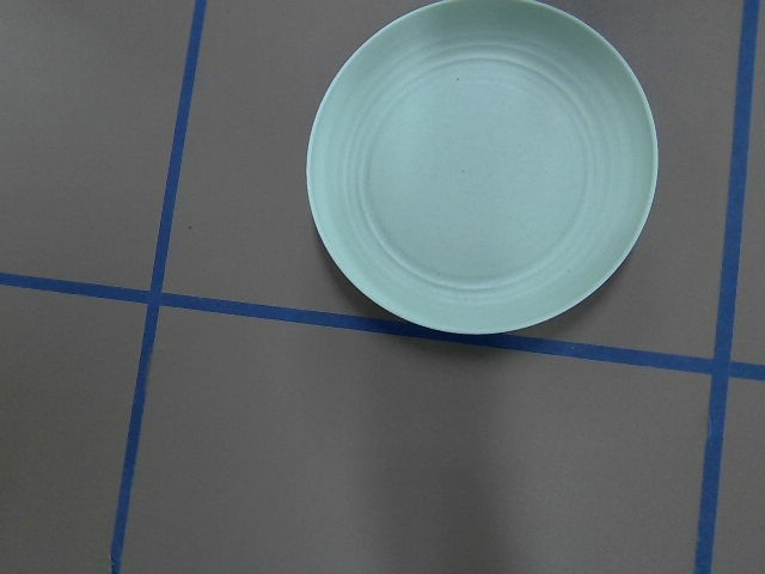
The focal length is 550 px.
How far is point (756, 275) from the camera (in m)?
0.360
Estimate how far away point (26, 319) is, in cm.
45.1
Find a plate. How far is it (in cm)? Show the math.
Position in the image: (484, 156)
Opposite edges: (307, 166), (656, 166)
Size in pixels = 656 - 307 = 349 px
Real size ≈ 23.0 cm
Depth = focal length · real size / size in pixels = 550 · 23.0 / 349 = 36.2 cm
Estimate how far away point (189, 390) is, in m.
0.422
